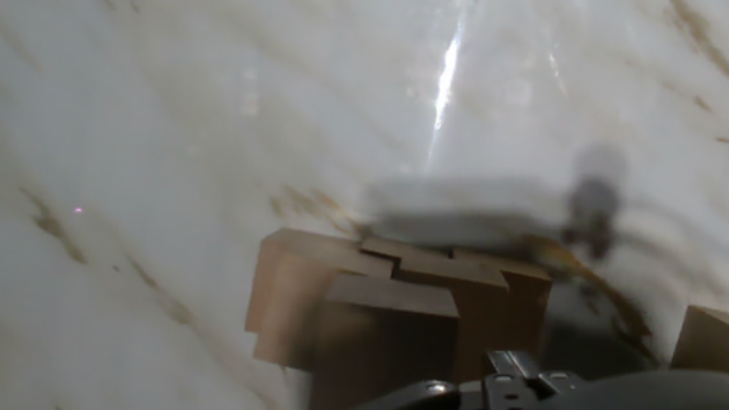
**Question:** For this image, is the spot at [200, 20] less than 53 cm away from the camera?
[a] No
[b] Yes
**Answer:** b

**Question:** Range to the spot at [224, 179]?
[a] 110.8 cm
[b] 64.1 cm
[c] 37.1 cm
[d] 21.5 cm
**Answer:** c

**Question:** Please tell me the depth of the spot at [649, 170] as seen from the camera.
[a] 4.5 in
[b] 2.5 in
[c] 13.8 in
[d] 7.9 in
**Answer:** c

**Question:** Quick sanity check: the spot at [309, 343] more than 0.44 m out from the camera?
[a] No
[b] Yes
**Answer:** a

